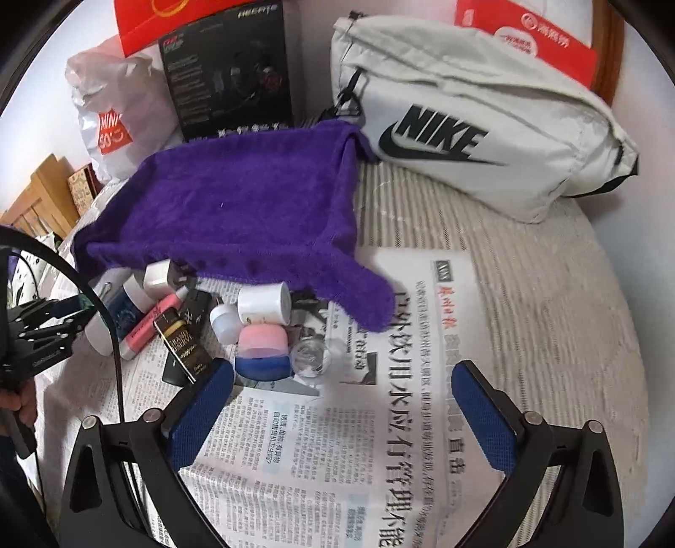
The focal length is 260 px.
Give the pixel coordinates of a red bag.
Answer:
[527, 38]

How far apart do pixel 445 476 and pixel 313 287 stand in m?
0.16

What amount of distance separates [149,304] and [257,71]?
0.33 metres

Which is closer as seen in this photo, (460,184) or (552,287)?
(552,287)

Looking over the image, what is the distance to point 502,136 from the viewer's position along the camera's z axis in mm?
181

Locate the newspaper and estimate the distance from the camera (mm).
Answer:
(379, 421), 144 mm

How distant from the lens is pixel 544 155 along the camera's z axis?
0.17 metres

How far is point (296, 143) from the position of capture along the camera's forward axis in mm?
290

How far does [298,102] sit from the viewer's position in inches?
13.39

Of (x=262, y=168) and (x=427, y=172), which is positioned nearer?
(x=427, y=172)

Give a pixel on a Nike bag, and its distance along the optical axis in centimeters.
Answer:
(476, 135), 19.4 centimeters

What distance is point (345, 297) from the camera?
177mm

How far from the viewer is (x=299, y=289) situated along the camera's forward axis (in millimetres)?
193

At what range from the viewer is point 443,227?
0.772 ft

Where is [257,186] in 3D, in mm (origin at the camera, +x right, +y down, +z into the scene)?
(-97, -113, 268)

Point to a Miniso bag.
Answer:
[112, 122]

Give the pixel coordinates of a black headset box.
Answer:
[230,71]

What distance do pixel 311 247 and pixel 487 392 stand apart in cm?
13.6

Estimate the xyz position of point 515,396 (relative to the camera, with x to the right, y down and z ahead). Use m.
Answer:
(0.126, 0.080, 0.146)

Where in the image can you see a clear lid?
[310, 358]

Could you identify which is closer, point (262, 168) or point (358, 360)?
point (358, 360)

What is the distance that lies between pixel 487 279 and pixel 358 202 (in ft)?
0.48

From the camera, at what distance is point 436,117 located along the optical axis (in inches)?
8.06
